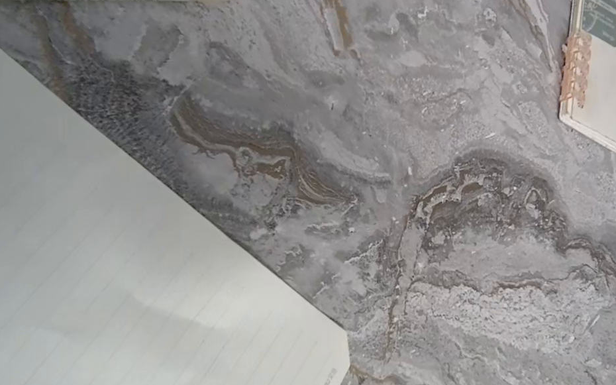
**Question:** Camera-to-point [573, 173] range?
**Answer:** It's about 11 inches away.

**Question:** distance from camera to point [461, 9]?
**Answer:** About 10 inches from the camera.

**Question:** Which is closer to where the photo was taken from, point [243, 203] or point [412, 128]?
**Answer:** I'd say point [243, 203].

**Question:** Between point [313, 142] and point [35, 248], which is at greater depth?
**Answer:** Point [313, 142] lies farther out.

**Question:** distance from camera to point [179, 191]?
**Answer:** Depth: 8 inches.

